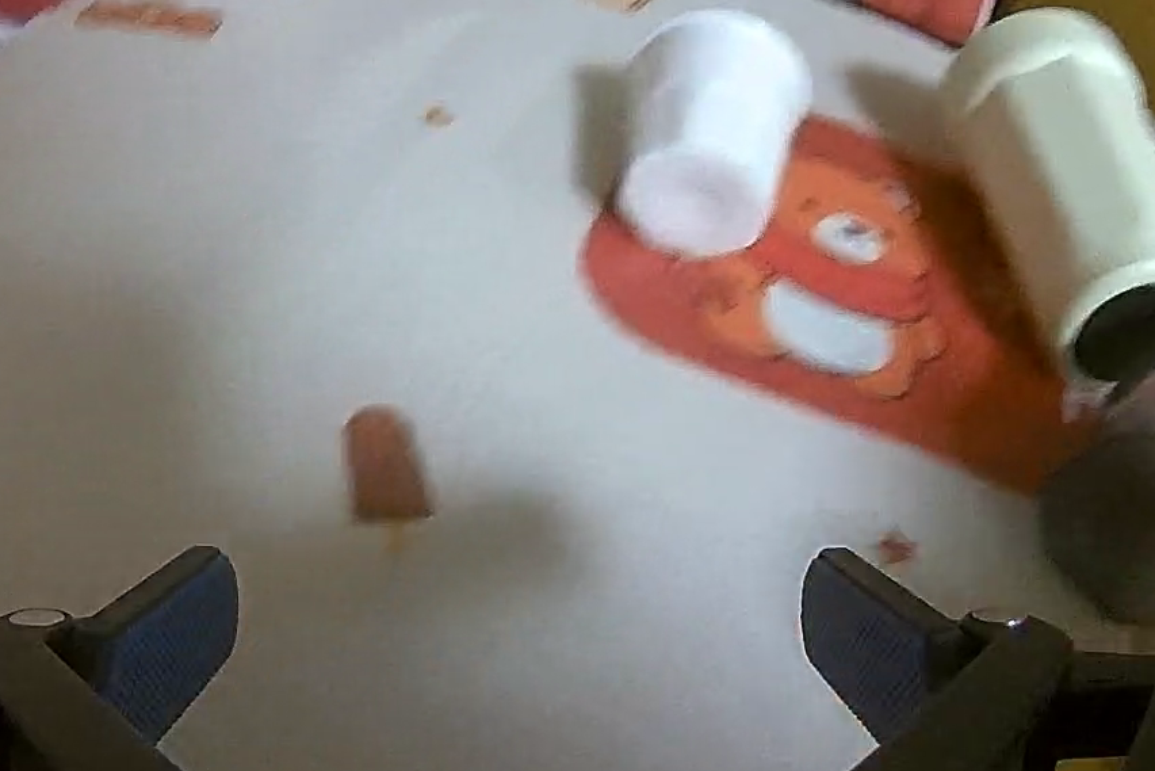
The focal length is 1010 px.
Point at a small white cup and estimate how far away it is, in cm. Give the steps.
Pixel: (716, 86)
Edge pixels: (631, 127), (791, 141)
Size in the image = sqrt((791 - 631)^2 + (141 - 127)^2) = 161 px
True size ≈ 5.4 cm
Depth = focal length * true size / size in the image = 1010 * 5.4 / 161 = 33.9 cm
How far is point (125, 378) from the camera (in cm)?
25.5
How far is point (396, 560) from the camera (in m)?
0.23
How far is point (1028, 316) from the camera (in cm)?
35.0
